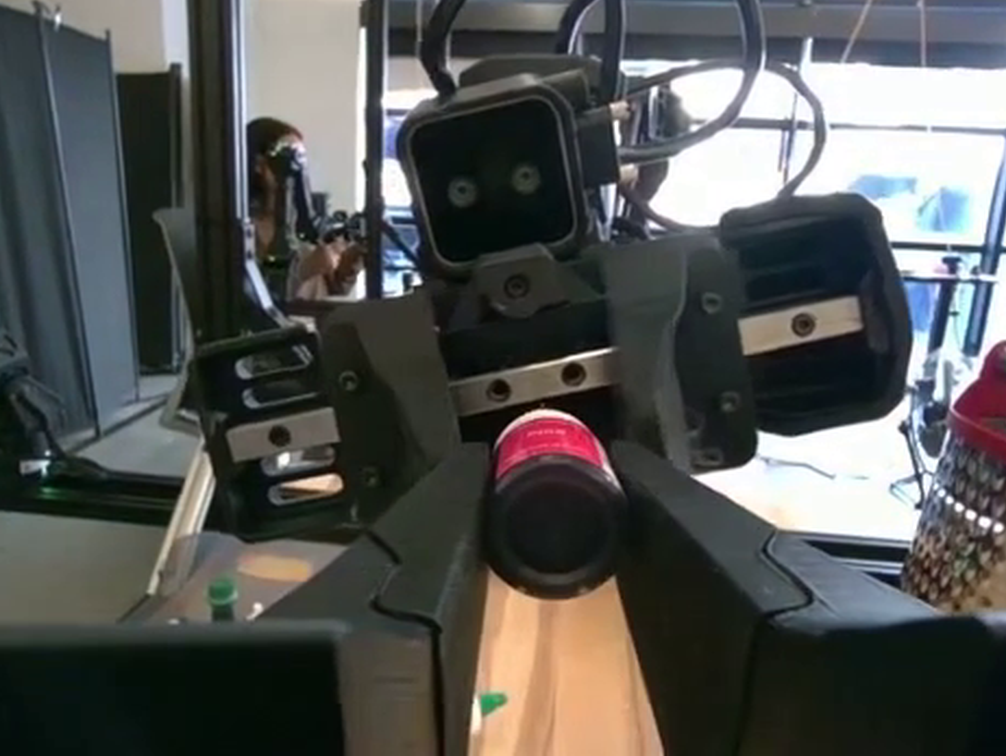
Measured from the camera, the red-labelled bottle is 9cm away.
